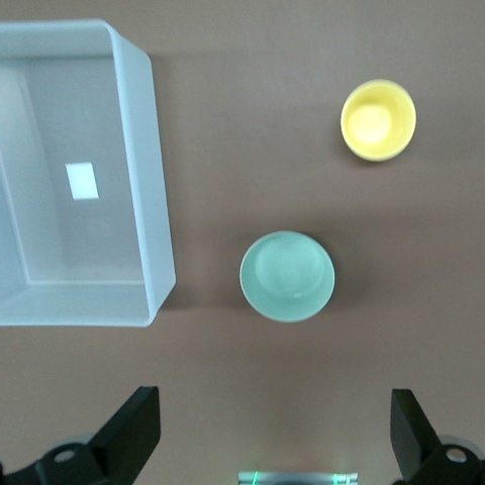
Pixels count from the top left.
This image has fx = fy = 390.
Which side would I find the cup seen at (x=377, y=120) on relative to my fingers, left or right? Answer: right
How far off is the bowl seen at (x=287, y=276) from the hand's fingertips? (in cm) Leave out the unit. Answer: 37.7
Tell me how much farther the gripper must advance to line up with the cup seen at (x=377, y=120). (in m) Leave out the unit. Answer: 0.337
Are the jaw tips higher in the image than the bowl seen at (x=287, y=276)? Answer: no
